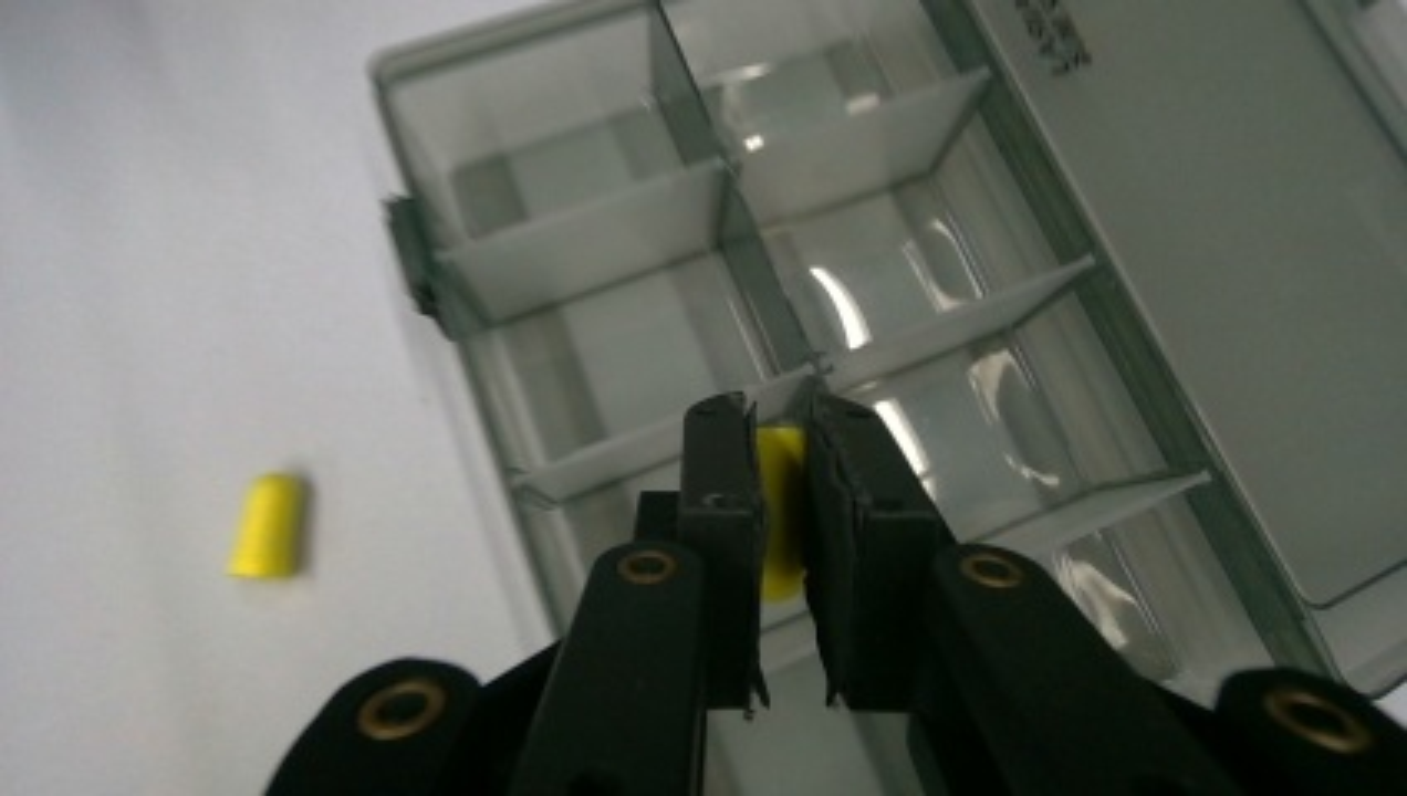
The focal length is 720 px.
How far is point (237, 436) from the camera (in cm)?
17.9
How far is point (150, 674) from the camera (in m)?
0.167
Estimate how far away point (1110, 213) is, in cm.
19.4
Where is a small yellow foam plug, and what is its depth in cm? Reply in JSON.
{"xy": [267, 545], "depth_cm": 16.3}
